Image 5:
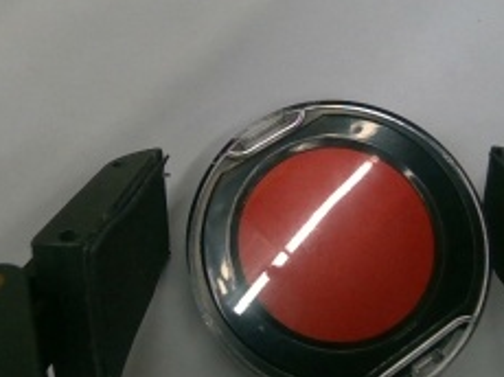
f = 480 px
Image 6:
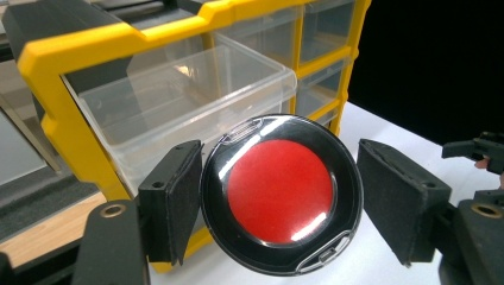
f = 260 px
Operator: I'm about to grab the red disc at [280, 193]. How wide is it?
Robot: About 3.3 cm.
